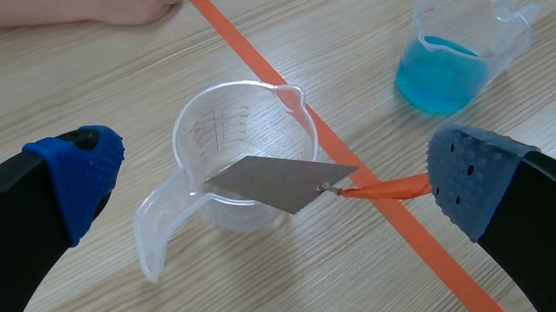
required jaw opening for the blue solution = 7.1cm
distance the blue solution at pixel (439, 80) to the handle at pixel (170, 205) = 24.6cm
